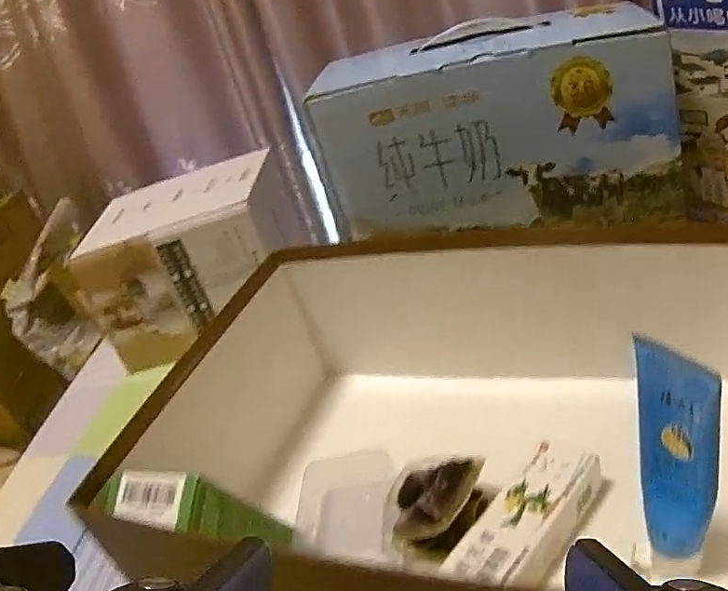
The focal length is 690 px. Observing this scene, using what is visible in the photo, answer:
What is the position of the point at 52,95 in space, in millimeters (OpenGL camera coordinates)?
(-796, 528, -1613)

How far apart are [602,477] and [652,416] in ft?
0.385

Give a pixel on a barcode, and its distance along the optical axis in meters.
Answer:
(148,495), 0.312 meters

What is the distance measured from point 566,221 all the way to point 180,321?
34.4 cm

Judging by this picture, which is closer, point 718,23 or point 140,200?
point 718,23

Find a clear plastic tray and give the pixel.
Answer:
(346, 501)

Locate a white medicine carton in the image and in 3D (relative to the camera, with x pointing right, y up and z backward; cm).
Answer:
(534, 520), at (8.7, -11.5, -33.7)

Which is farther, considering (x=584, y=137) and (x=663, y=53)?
(x=584, y=137)

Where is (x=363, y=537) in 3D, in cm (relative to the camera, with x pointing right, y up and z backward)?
(-0.1, -14.4, -39.9)

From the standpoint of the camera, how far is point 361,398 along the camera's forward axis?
0.511 m

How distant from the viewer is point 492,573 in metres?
0.319

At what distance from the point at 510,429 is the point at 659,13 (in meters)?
0.348

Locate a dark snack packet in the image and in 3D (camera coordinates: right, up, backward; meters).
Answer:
[435, 496], at (0.036, -0.104, -0.350)

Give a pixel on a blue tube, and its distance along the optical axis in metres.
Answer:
[675, 449], 0.274 metres

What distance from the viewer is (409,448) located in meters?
0.454

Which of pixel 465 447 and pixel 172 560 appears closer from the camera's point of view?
pixel 172 560

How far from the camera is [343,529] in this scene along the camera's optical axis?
41.0 centimetres

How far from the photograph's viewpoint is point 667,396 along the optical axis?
0.266m

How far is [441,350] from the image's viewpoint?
48.6cm

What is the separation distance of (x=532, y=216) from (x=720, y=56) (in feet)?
0.660

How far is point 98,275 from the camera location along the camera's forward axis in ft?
1.939

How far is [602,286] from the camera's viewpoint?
40.7cm
